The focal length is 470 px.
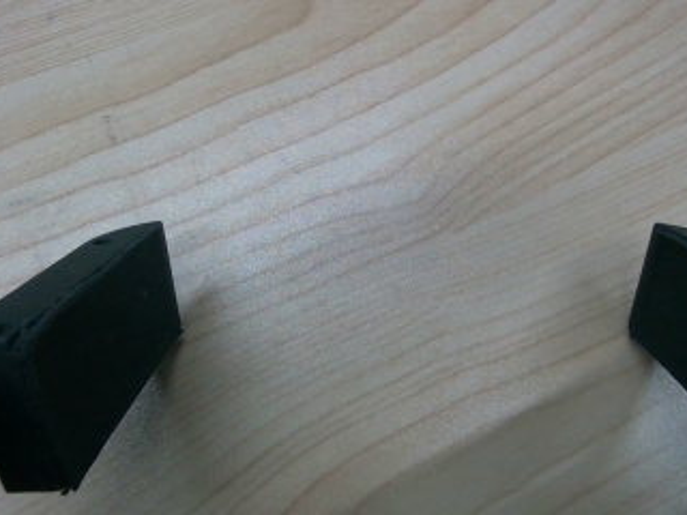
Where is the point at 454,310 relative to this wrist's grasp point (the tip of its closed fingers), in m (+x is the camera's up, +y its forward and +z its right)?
(-0.011, 0.001, 0.009)

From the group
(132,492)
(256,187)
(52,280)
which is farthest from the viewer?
(256,187)

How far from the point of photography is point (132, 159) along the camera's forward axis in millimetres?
126

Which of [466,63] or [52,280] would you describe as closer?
[52,280]

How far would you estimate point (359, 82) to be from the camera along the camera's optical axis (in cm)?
13.2

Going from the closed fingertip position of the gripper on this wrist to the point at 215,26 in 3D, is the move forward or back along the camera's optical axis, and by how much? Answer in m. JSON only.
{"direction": "forward", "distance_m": 0.027}

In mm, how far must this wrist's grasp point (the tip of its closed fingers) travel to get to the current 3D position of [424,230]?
12

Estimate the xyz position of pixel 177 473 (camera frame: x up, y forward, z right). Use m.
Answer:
(-0.047, 0.103, -0.036)

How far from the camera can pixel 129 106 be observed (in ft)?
0.430

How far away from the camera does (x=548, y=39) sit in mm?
131

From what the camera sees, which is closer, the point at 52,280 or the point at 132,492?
the point at 52,280

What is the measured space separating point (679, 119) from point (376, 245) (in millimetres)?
95

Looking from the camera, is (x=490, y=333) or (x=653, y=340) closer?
(x=653, y=340)

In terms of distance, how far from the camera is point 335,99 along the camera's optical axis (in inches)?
5.15

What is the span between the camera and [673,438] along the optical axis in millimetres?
101

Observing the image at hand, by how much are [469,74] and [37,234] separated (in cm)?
12.1

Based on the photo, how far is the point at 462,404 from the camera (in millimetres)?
105

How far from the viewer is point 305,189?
123mm

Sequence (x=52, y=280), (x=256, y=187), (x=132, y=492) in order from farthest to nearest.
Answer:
(x=256, y=187), (x=132, y=492), (x=52, y=280)

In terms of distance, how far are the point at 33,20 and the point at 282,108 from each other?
0.076 m

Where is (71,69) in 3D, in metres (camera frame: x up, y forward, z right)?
(0.052, 0.134, -0.075)

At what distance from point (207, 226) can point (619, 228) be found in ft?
0.348

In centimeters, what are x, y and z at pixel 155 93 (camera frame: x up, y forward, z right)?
(4.5, 13.2, -5.2)

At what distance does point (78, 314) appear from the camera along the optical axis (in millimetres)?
64

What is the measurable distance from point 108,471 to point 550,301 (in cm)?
10.3

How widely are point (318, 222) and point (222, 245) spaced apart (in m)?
0.025

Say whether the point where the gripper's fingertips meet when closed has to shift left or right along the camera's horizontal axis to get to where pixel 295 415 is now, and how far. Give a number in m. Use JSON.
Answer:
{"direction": "left", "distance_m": 0.028}
